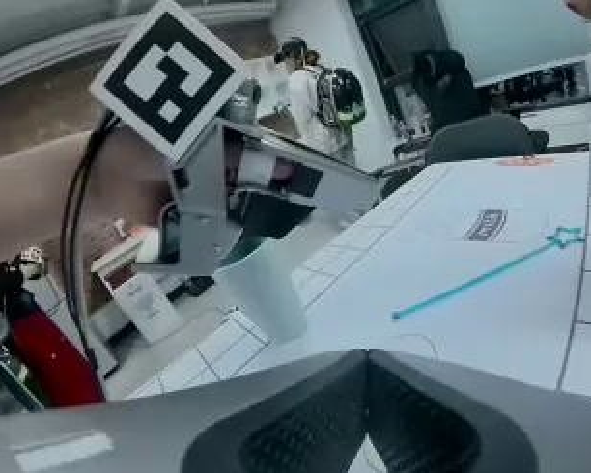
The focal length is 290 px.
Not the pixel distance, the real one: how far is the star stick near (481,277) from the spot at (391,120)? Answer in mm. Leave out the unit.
3166
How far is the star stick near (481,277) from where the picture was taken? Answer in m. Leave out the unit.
0.279
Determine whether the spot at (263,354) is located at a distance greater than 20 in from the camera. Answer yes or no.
No
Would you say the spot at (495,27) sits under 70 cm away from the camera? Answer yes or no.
No
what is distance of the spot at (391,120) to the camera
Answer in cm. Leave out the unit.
300.5
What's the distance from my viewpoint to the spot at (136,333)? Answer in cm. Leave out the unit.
272.9
